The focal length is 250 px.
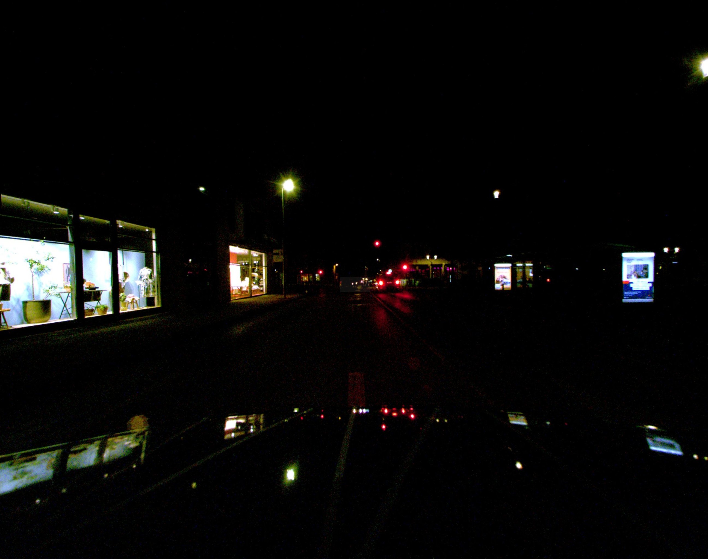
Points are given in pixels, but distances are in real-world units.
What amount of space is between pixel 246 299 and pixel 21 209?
38.4ft

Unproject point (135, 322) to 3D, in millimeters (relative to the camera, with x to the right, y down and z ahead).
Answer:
(-7853, 1451, 8896)

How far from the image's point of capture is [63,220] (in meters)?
8.19

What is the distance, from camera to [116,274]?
8509mm

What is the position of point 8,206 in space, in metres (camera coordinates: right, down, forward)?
(-9.24, -2.02, 6.62)

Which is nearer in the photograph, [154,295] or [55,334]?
[55,334]

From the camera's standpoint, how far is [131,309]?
9455 mm

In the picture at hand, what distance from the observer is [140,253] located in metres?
9.42

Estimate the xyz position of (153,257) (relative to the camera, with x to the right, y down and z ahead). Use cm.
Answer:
(-833, -102, 1025)

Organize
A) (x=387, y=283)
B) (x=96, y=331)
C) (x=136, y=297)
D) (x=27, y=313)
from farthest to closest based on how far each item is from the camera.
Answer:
(x=387, y=283) → (x=136, y=297) → (x=96, y=331) → (x=27, y=313)

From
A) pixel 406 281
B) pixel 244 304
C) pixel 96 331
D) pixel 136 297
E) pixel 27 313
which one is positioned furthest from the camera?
pixel 406 281

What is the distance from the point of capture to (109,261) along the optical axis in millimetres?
9043

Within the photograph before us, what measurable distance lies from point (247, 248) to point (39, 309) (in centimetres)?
1170

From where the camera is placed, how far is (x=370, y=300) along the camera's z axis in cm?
1727

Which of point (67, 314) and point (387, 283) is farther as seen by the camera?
point (387, 283)

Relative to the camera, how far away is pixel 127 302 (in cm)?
915

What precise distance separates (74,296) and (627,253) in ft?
64.8

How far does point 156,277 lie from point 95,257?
1.89 meters

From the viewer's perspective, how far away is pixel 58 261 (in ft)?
24.8

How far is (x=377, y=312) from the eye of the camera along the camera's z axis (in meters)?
11.7

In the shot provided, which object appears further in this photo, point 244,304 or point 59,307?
point 244,304

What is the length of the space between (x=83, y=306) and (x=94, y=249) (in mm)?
1764

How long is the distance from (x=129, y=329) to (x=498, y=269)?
788 inches
